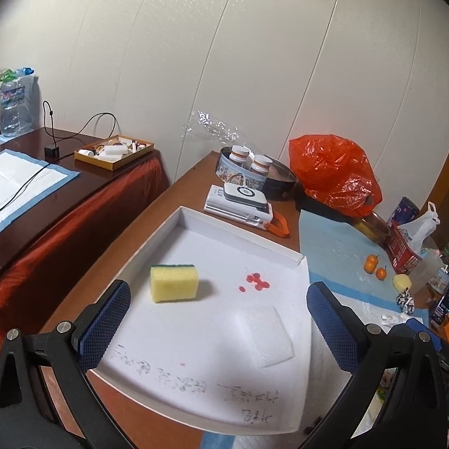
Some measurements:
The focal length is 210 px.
<question>Measure the width of the yellow sponge seen at (172, 283) from the image.</question>
<answer>approximately 6.0 centimetres</answer>
<question>Estimate the camera's range to the white tray seen at (181, 359).</question>
<answer>approximately 20.8 centimetres</answer>
